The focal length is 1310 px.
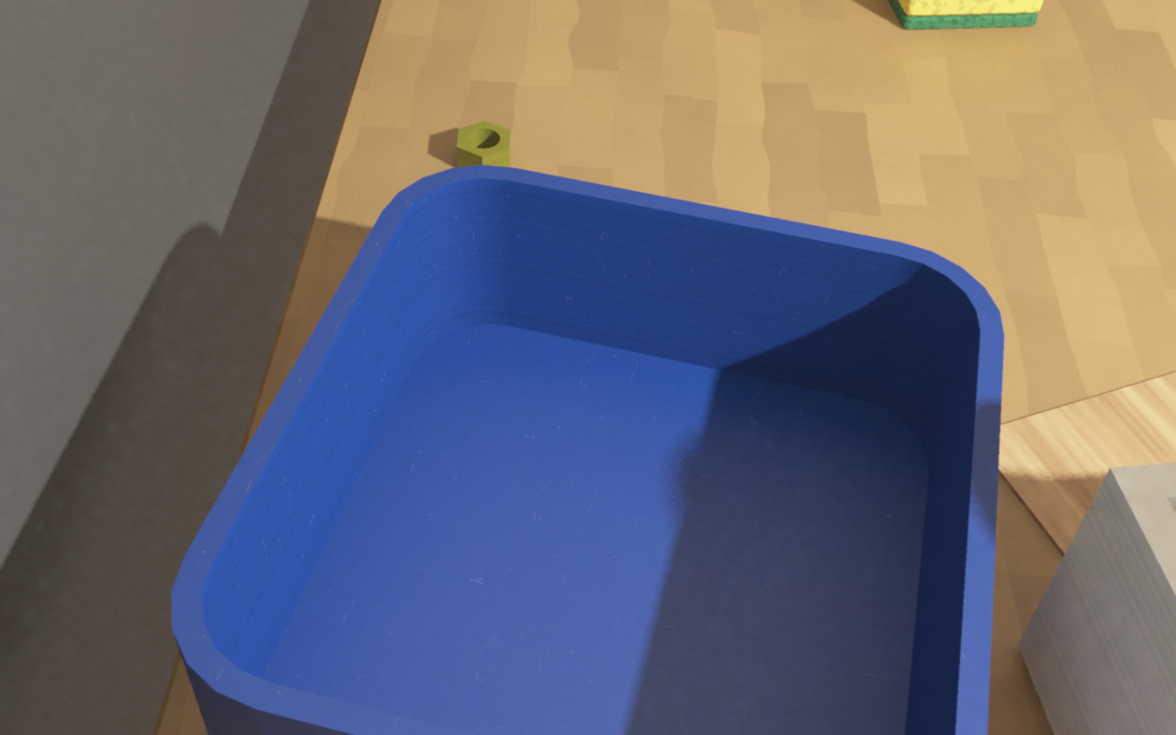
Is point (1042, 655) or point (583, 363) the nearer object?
point (1042, 655)

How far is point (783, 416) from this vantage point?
0.404m

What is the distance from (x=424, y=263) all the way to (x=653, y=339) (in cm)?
7.6

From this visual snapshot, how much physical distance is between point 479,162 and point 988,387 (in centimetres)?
21.8

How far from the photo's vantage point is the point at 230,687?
26.6cm

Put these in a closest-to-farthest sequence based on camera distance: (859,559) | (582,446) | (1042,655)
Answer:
(1042,655)
(859,559)
(582,446)

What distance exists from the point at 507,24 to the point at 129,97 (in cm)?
19.6

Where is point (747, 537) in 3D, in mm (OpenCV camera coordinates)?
(45, 48, 372)

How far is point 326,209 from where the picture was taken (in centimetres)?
46.8

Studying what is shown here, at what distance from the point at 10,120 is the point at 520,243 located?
0.477 ft

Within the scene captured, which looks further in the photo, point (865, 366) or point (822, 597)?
point (865, 366)

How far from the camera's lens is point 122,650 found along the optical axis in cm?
43.2

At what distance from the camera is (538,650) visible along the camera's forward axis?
34.3cm

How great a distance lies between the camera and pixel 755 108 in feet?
1.710

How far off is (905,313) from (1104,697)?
4.79 inches

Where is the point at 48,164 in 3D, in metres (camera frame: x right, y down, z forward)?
(-0.144, -0.054, 0.349)

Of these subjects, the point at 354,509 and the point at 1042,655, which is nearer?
the point at 1042,655

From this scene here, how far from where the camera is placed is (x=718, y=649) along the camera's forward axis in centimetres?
34.6

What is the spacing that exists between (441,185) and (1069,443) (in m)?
0.207

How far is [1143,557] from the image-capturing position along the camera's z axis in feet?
0.940

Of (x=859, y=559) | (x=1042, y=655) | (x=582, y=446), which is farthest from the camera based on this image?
(x=582, y=446)

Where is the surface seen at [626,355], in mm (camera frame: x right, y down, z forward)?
(12, -4, 420)

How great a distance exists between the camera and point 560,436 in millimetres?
395
